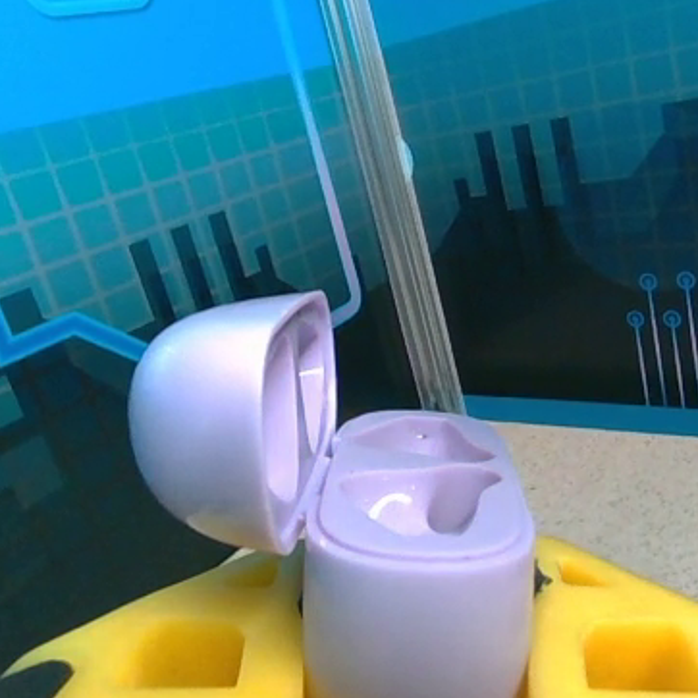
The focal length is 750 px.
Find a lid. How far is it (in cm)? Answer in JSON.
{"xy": [236, 384], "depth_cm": 6.4}
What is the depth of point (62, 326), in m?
0.57
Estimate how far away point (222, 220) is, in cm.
69.3
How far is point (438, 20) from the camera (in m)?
0.76
